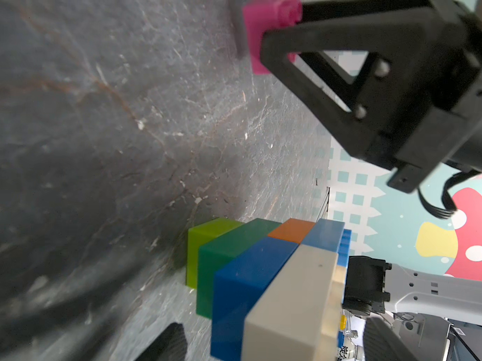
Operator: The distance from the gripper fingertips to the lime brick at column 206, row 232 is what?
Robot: roughly 5.9 cm
